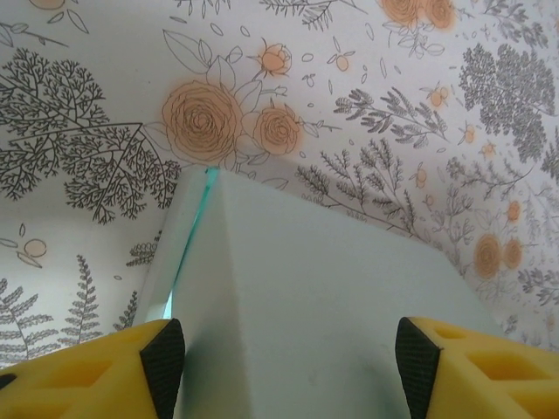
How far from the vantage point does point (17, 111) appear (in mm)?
133

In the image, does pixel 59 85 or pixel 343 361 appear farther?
pixel 59 85

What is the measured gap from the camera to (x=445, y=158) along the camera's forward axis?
26.0 centimetres

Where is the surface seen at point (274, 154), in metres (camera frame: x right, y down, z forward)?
(-0.004, -0.030, 0.189)

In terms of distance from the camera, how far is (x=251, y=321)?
0.086 meters

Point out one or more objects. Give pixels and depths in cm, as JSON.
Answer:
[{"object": "box", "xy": [306, 297], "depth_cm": 10.4}]

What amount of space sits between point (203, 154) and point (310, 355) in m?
0.114

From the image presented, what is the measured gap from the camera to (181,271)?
0.435 ft

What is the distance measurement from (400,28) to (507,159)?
160 millimetres

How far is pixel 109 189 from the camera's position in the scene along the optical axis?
14.9cm

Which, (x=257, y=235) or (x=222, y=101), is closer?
(x=257, y=235)

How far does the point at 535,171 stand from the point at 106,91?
370 millimetres

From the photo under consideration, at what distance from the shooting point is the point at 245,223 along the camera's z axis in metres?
0.118

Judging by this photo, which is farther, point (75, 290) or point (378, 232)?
point (378, 232)

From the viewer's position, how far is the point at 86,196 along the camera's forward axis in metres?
0.145

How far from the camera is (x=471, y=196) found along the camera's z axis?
0.277m

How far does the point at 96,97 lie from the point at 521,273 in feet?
1.201

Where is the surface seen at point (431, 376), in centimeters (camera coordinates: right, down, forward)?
(3.2, 3.6, 7.2)
